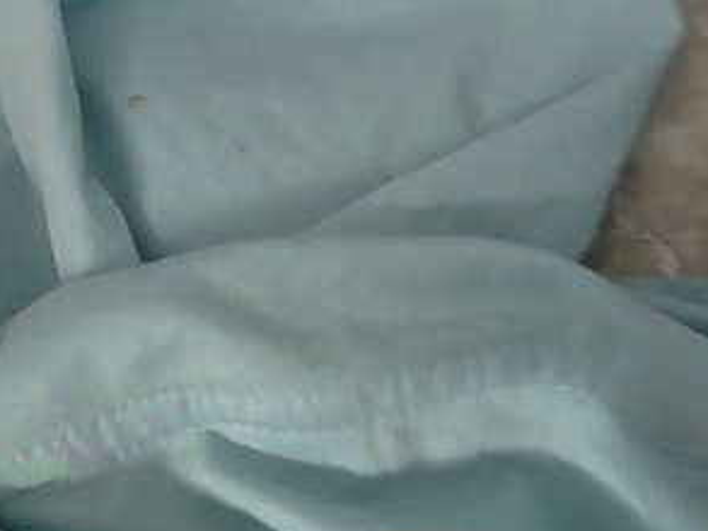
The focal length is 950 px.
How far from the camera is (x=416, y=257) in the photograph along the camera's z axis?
15.5 centimetres

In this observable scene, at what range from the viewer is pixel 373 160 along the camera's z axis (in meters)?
0.18

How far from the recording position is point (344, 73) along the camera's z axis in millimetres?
191

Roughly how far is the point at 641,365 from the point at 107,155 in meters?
0.10

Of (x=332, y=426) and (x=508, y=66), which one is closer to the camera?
(x=332, y=426)

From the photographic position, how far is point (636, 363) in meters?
0.14

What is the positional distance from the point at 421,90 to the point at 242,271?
55mm

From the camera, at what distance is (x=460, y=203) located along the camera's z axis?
0.553 ft

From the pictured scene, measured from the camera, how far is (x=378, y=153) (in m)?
0.18

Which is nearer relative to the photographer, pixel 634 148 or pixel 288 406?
pixel 288 406

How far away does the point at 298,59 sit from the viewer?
0.638 ft

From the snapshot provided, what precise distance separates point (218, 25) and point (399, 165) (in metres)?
0.05

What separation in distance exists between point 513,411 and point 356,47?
0.08m

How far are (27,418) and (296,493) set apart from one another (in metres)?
0.05

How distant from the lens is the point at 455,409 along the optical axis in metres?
0.15

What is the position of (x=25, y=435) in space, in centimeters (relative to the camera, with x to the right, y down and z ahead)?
(-5.5, 2.9, 15.3)

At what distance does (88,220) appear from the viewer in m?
0.17

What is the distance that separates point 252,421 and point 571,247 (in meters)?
0.06

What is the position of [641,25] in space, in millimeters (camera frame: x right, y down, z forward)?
(51, -43, 176)

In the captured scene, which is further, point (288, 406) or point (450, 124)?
point (450, 124)

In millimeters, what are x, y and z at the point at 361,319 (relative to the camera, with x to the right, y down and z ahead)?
(1, 9, 155)
